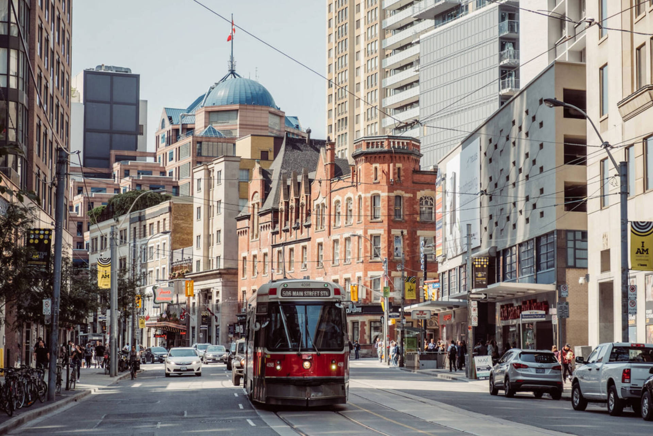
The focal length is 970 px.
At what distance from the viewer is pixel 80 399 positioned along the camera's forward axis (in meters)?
31.7

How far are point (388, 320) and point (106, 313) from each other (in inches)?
885

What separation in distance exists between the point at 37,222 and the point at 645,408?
120ft

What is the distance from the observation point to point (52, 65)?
2499 inches

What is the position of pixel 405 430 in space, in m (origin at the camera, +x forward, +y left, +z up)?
(18.61, -1.51, -4.07)

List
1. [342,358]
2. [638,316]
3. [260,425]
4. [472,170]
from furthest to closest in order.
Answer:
1. [472,170]
2. [638,316]
3. [342,358]
4. [260,425]

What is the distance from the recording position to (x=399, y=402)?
27.5 metres

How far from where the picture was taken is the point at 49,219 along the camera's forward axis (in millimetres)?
58875

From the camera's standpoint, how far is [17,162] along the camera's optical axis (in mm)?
50000

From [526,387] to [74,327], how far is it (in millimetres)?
33113

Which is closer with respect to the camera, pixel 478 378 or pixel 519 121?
pixel 478 378

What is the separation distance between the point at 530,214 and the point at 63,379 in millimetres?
25769

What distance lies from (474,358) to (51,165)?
32780 mm

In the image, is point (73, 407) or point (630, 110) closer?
point (73, 407)

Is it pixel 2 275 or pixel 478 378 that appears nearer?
pixel 2 275

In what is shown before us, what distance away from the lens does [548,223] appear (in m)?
49.9

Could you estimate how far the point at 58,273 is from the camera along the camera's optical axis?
98.4 feet

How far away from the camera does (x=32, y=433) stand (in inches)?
774

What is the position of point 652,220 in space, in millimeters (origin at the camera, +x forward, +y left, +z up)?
(37156, -12503, -98)

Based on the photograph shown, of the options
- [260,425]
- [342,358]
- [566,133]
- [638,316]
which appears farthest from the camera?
[566,133]

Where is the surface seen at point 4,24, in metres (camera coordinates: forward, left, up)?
(50.41, 16.73, 10.04)

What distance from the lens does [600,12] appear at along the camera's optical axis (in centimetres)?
4347

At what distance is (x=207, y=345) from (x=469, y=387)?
4108cm
